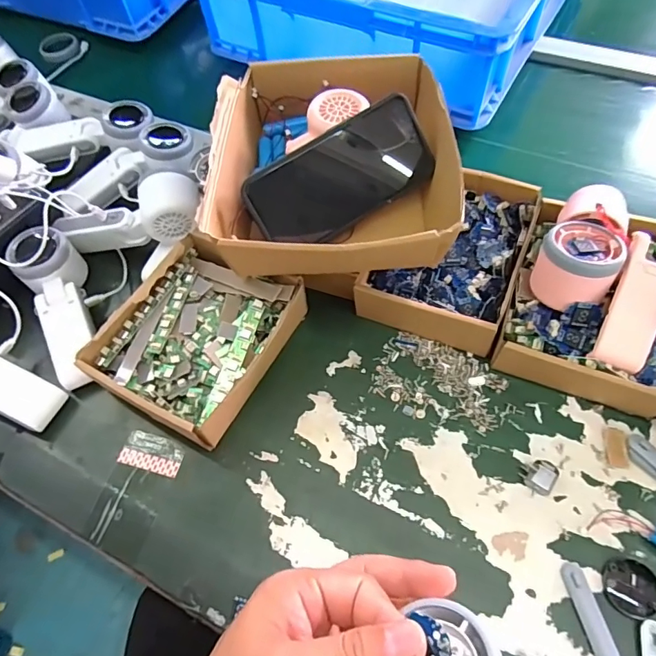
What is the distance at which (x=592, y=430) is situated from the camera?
0.39 metres

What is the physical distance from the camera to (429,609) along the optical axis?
23.4 cm

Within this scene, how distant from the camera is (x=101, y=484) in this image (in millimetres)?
398

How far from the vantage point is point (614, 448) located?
38.3 cm

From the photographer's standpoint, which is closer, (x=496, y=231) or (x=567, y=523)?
(x=567, y=523)

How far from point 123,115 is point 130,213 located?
166mm

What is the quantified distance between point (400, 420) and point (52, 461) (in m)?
0.30

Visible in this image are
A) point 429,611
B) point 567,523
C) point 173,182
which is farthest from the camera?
point 173,182

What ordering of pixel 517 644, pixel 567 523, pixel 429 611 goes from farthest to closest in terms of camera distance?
pixel 567 523 > pixel 517 644 > pixel 429 611

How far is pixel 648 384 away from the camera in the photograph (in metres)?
0.37

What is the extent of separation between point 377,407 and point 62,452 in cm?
27.8

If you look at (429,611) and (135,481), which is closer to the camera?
(429,611)

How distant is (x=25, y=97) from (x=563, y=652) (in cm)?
77.6

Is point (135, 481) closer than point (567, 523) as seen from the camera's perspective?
No

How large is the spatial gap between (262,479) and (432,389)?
165 mm

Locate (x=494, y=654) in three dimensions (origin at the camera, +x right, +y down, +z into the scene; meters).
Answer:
(0.073, 0.144, 0.210)

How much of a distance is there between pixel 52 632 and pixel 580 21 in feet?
6.29

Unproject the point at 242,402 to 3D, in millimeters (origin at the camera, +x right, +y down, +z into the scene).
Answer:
(-74, 65, 411)

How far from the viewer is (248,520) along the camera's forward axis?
37.6cm

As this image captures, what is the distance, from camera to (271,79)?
1.559ft

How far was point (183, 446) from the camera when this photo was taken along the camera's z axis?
41.2 cm

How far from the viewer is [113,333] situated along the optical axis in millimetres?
423

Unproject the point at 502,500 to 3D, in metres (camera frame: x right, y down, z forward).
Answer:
(0.136, 0.135, 0.371)
